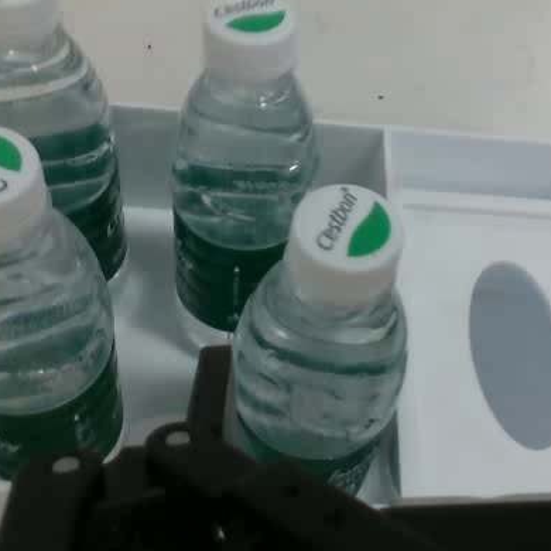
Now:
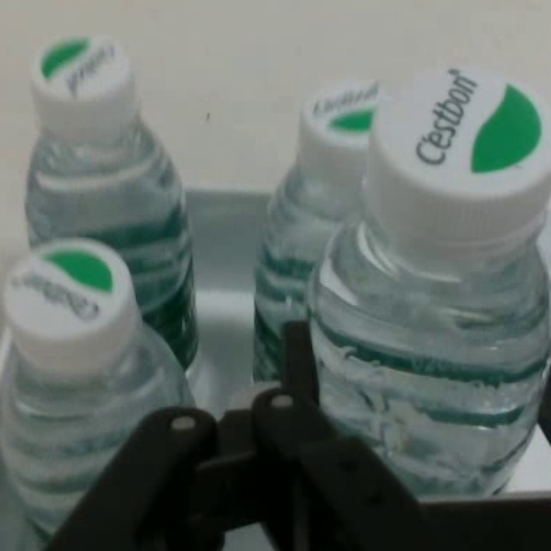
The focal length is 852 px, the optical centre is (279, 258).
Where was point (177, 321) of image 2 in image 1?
[103, 225]
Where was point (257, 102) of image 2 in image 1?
[199, 34]
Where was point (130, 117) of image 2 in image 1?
[53, 26]
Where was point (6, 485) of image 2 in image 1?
out of view
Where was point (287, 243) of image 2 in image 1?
[200, 150]
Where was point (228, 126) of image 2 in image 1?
[169, 56]
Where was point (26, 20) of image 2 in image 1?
out of view
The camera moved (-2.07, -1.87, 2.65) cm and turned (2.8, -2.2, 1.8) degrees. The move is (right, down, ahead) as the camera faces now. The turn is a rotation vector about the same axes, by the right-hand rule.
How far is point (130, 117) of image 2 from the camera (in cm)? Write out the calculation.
In image 1: (53, 26)
Lens distortion: small
With the camera's turn undone = (53, 26) rotated by (-2.8, 2.2, -1.8) degrees = (84, 79)
Disparity in x = 84 − 130 = -46 px
Pixels from centre = 84 − 279 = -195 px
Depth = (focal length × move right − pixels from centre × move ahead) ÷ disparity = (852 × (-2.07) − (-195) × 2.65) ÷ (-46) = (-1763.64 − (-516.75)) ÷ (-46) = -1246.89 ÷ (-46) = 27.1 cm
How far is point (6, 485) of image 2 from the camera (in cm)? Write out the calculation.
In image 1: out of view, so can't triangulate
Estimated depth ≈ 32.3 cm
